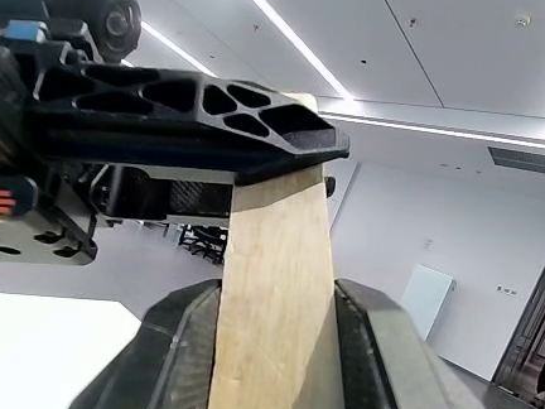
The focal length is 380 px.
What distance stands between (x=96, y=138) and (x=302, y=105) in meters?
0.063

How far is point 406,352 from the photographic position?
6.3cm

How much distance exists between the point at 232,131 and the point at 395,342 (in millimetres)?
75

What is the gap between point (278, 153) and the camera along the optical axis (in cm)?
11.5

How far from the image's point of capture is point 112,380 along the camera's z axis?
0.059 metres

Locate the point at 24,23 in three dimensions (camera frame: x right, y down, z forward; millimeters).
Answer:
(-82, -59, 139)

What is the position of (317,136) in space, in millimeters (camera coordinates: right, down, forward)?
(14, -20, 123)

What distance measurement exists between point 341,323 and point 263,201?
1.72 inches

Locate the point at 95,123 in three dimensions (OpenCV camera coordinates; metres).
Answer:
(-0.050, -0.022, 0.114)

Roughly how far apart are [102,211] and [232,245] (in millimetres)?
82

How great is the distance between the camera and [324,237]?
102 mm

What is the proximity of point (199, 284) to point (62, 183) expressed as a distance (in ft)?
0.217

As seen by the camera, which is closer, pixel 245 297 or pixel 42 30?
pixel 245 297

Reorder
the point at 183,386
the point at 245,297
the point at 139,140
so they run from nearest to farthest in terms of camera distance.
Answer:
the point at 183,386, the point at 245,297, the point at 139,140

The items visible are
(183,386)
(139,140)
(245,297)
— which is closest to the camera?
(183,386)

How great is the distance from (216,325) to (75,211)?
7.8 centimetres

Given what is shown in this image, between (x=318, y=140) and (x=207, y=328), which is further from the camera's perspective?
(x=318, y=140)

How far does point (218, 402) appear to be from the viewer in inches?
2.92

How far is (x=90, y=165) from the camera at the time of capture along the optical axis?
0.146 m

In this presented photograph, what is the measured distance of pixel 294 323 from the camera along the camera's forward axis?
0.086 metres

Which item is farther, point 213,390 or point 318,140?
point 318,140

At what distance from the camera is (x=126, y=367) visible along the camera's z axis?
6.1 centimetres

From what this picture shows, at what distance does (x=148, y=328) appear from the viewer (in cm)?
7.0
